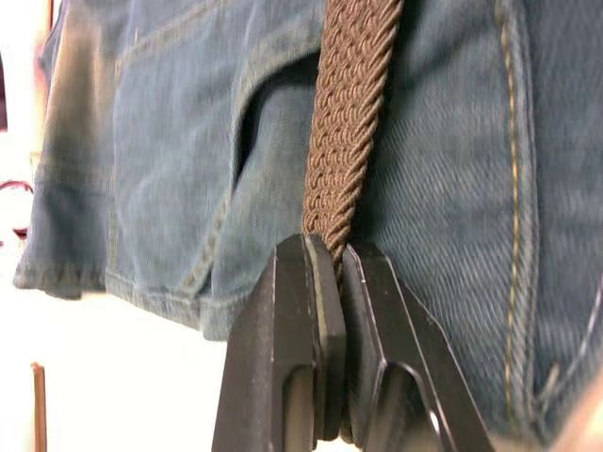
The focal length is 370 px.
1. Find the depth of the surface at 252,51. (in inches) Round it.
5
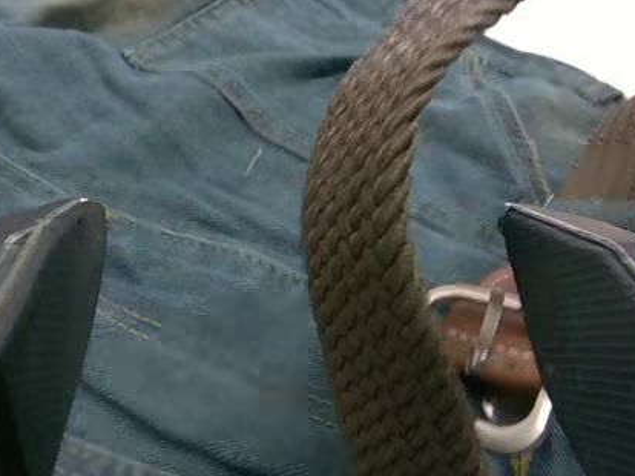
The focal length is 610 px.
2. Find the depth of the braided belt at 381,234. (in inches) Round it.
4
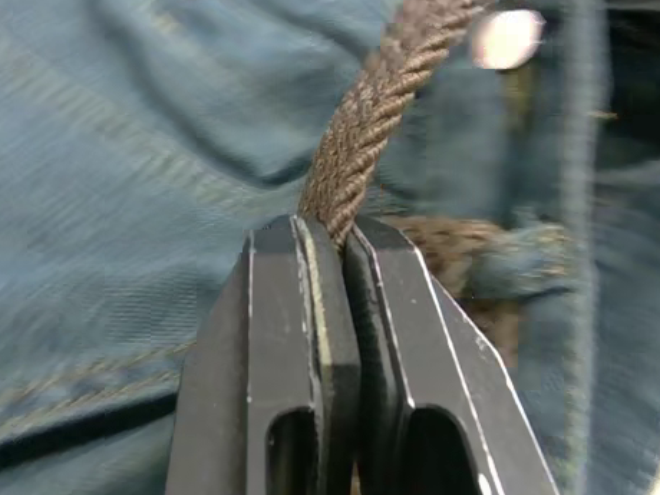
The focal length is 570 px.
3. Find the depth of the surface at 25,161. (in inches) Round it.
6
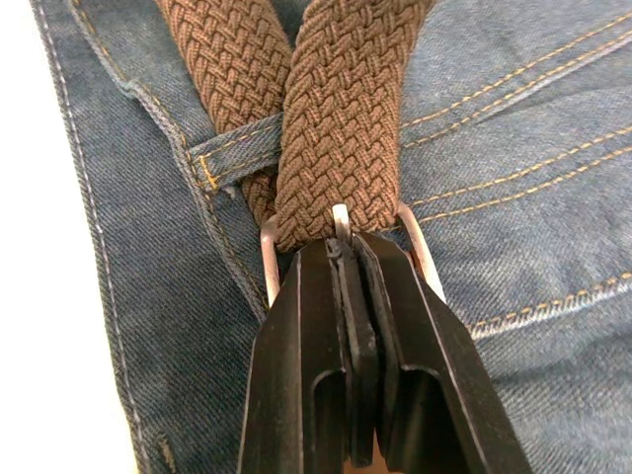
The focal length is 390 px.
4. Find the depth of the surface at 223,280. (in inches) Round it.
4
